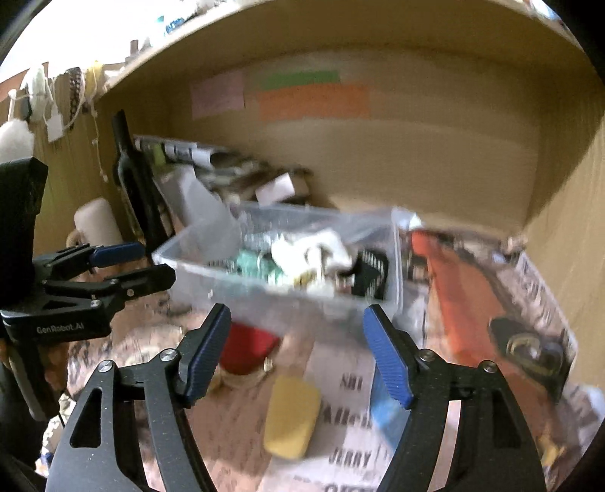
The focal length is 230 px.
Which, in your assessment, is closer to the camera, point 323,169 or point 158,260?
point 158,260

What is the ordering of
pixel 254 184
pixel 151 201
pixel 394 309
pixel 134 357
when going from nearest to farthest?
pixel 394 309 < pixel 134 357 < pixel 151 201 < pixel 254 184

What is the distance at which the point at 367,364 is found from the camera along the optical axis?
197 mm

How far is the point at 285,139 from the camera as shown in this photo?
0.401 metres

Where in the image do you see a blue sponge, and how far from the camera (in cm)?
(386,409), 15.4 cm

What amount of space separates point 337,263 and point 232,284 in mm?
102

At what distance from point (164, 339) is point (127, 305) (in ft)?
0.357

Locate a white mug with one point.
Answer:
(95, 223)

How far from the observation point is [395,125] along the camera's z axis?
1.022 feet

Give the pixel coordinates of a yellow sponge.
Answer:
(293, 414)

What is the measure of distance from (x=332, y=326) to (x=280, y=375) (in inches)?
2.68

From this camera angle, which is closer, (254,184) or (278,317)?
(278,317)

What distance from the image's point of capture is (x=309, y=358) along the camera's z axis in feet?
0.687

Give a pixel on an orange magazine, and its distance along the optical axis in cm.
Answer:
(465, 299), 24.6 cm

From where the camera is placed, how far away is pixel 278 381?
0.160m

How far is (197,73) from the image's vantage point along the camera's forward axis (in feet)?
1.131

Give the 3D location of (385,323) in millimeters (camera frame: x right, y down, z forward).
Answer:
(40, 32, 95)

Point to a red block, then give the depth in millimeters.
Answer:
(246, 348), 222 millimeters

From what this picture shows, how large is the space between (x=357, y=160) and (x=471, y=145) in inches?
8.05

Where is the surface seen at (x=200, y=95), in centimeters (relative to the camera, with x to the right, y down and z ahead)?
(-21.2, -34.5, 40.0)

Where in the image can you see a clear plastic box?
[393,265]

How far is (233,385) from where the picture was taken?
0.185 metres

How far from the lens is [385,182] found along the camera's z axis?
37.2 centimetres
